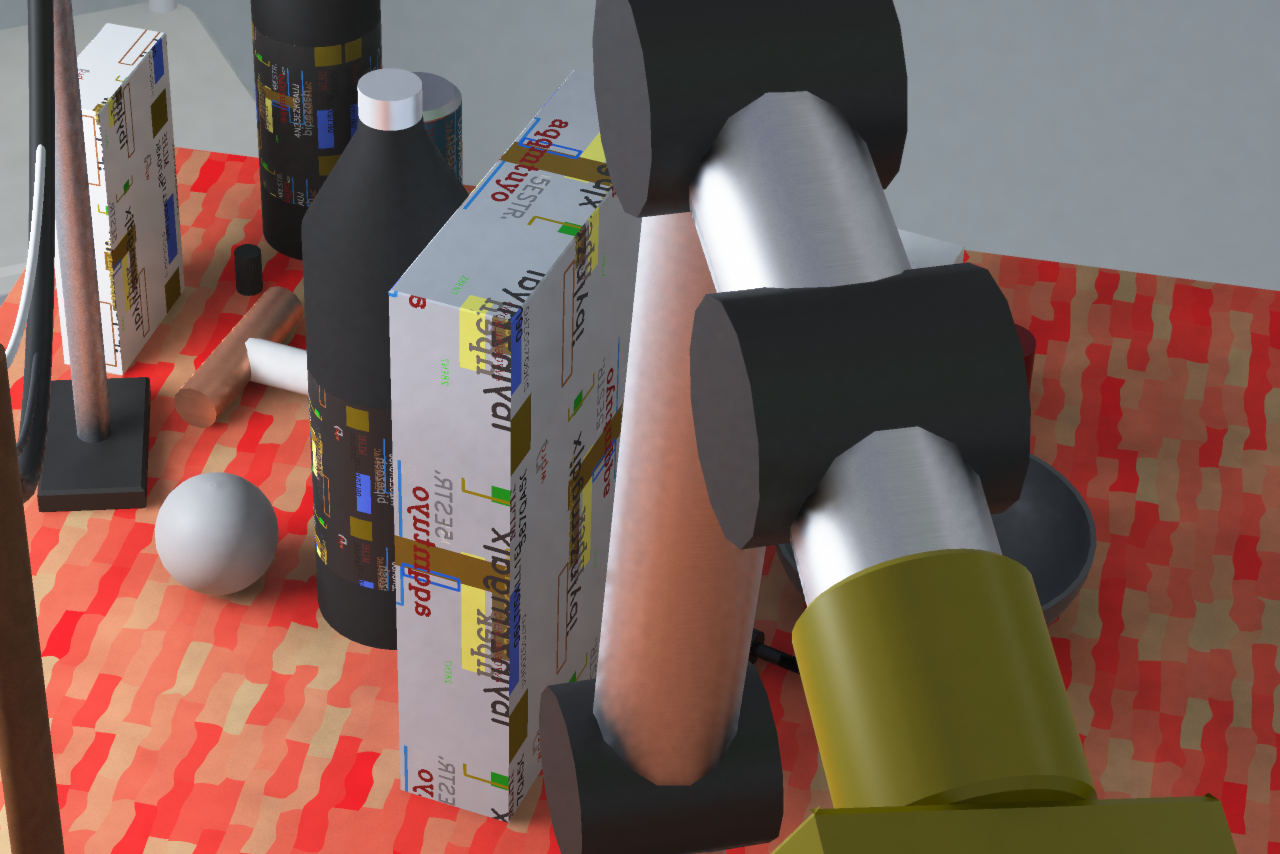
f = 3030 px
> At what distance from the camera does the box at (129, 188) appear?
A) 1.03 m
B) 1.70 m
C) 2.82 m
B) 1.70 m
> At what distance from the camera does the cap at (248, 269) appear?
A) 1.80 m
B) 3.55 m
A) 1.80 m
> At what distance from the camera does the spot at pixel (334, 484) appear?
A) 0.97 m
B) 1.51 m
B) 1.51 m
